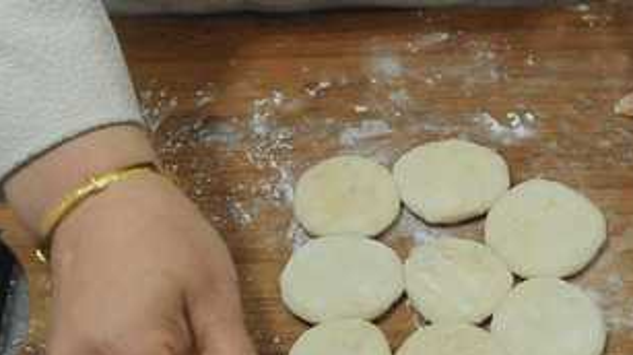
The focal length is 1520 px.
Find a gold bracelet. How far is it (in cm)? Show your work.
Position in the image: (81, 199)
Opposite edges: (36, 250), (151, 162)
Apparent span = √((151 - 36)² + (250 - 162)²) = 145 px
Real span ≈ 6.5 cm
Depth = focal length × real span / apparent span = 1520 × 6.5 / 145 = 68.1 cm
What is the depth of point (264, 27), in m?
0.979
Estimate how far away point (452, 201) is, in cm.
89.2
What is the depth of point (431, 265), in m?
0.866
